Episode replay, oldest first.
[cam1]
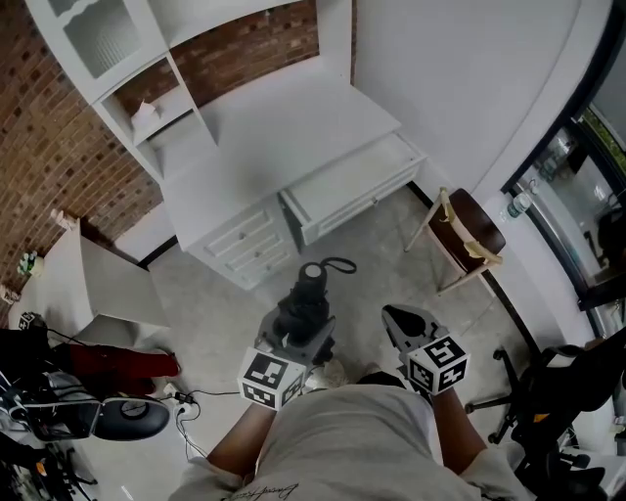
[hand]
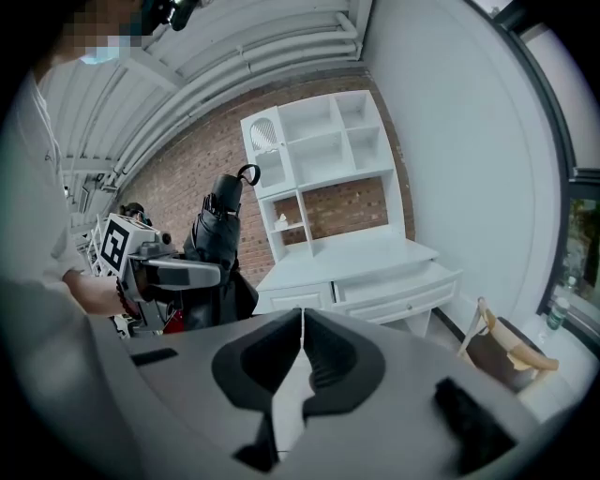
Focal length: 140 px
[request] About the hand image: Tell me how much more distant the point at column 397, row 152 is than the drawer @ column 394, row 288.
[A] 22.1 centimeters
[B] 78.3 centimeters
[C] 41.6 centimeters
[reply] [C]
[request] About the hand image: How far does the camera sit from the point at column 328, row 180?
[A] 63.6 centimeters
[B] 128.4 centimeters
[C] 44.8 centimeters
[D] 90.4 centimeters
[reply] [D]
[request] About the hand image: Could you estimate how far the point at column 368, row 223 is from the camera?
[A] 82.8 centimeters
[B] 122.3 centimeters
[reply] [B]
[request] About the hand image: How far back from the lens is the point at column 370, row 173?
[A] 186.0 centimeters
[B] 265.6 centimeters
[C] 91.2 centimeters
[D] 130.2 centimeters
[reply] [C]
